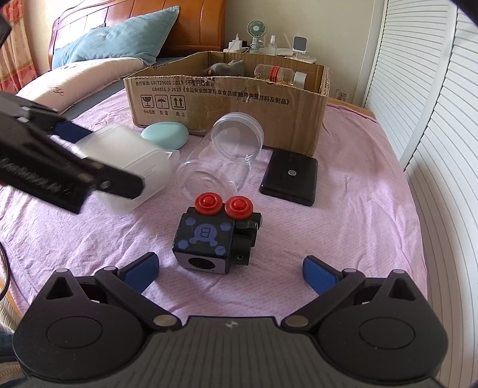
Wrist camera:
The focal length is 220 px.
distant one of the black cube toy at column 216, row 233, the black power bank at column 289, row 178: the black power bank
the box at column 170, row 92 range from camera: 23.2 cm
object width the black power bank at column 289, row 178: 5.0 cm
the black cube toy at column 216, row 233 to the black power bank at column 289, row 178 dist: 10.2 cm
